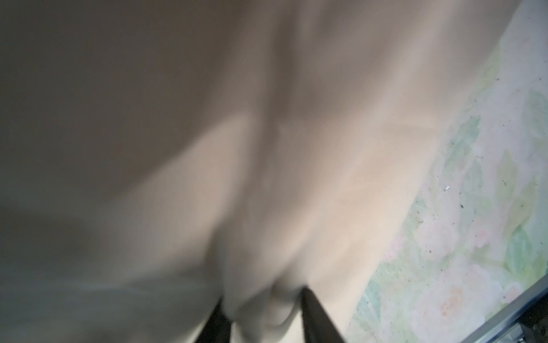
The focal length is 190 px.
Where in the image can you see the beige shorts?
[267,149]

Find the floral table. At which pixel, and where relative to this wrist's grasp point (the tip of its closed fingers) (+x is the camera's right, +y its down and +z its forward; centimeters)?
[474, 237], offset (18.7, -0.8, 7.7)

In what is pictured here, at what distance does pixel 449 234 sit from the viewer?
167mm

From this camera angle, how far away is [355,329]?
17.1cm

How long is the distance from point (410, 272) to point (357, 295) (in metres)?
0.054

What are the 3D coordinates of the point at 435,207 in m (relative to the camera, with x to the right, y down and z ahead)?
(0.140, 0.017, 0.159)

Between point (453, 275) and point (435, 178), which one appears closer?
point (435, 178)

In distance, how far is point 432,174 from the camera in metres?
0.150

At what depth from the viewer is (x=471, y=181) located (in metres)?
0.160

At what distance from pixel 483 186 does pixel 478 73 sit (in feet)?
0.282

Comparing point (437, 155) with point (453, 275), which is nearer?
point (437, 155)

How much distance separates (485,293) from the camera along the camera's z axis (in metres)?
0.187

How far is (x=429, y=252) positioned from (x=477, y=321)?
0.107 m

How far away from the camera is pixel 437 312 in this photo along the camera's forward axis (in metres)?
0.183

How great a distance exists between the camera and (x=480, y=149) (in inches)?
6.12

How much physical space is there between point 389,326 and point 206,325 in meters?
0.189

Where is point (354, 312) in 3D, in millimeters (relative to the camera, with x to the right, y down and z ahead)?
(75, 103, 166)

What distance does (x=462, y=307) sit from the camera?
0.186 m
